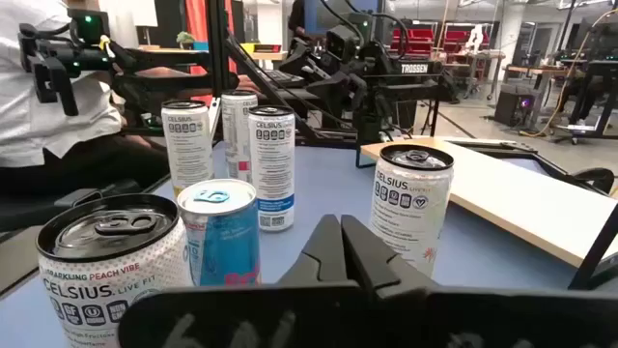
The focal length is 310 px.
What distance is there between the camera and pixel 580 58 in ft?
12.158

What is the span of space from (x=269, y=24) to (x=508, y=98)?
3.133 metres

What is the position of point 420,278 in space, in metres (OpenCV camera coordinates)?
(0.022, 0.021, 0.064)

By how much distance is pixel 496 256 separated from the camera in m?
0.370

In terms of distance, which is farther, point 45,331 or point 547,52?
point 547,52

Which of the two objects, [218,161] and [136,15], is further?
[136,15]

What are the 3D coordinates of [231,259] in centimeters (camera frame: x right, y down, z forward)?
(-5.4, 5.7, 20.8)

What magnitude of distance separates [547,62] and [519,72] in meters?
0.311

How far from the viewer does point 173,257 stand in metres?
0.140

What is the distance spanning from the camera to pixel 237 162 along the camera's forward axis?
52.5cm

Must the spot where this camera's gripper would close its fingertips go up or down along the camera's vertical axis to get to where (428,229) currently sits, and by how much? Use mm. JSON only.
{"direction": "down", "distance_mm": 24}

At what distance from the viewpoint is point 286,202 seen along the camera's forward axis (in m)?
0.408

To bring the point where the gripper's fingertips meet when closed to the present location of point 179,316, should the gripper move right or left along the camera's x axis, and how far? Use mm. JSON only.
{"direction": "left", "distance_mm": 26}

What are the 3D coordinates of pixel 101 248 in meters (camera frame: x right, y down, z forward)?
(-0.086, 0.031, 0.128)

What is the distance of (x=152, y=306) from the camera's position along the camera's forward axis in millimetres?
36

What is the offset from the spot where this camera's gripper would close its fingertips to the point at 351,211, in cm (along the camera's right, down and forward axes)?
(5.3, 4.1, 39.4)

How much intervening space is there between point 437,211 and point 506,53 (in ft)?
16.281

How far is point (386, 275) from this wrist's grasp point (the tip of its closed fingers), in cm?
4.5

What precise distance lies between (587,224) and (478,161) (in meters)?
0.221

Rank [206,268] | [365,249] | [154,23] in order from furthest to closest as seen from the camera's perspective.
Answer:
[154,23]
[206,268]
[365,249]

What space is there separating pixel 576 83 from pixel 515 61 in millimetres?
756

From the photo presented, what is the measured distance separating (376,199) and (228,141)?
33.2 cm

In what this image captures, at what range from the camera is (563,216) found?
1.368 ft

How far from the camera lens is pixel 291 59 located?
60.3cm

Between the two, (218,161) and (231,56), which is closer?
(218,161)

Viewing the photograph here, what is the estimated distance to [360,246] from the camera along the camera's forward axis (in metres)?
0.081

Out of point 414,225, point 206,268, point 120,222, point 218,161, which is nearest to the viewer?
point 120,222
